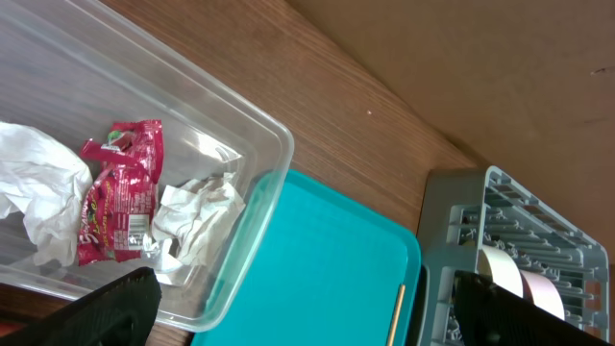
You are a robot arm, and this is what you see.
- Along the viewing direction, how far away is the spot at <102, 51>? Reply in plain English.
- It's about 295 mm away.
- What's the camera's distance to the spot at <558, 60>? Reply in plain English.
- I'd estimate 367 mm.
- Is the spot at <466, 66> nearer the camera than the spot at <415, 92> is? Yes or no?
- Yes.
- Which is the closer of the two, the spot at <565, 80> or the spot at <194, 186>? Reply in plain English.
- That's the spot at <194, 186>.
- What depth would a depth sensor at the camera report for the spot at <140, 243>? Reply in plain English.
- Roughly 292 mm from the viewpoint.
- What's the 3D distance the spot at <140, 243> to the spot at <102, 51>? Reply in plain English.
- It comes to 187 mm.
